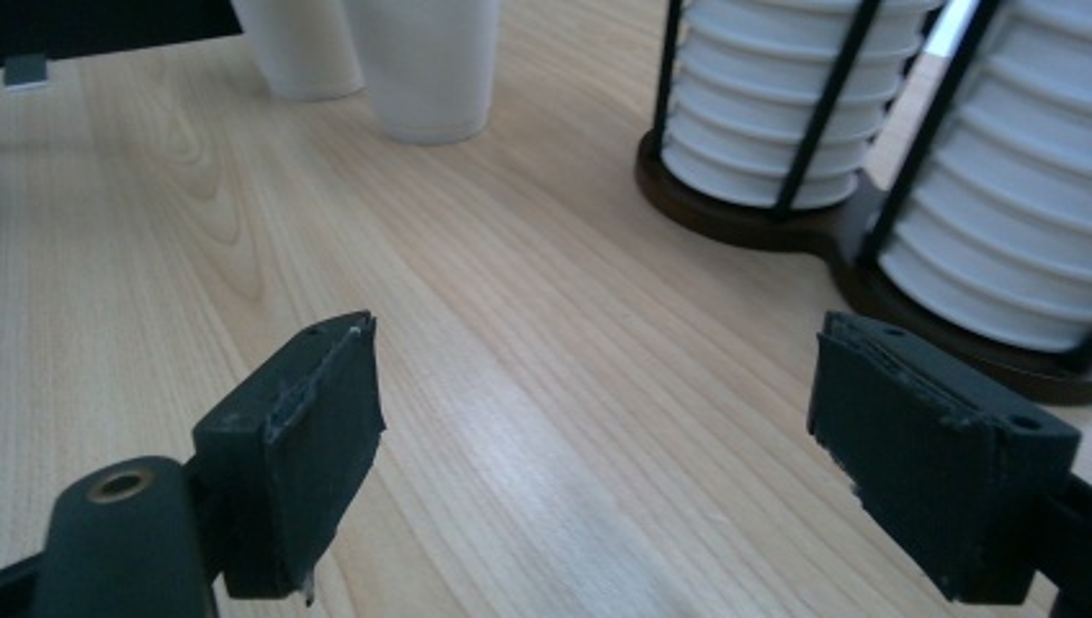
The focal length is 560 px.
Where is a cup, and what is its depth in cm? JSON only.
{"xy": [426, 39], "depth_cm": 25.2}
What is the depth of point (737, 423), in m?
0.167
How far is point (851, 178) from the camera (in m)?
0.232
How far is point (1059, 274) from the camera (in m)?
0.156
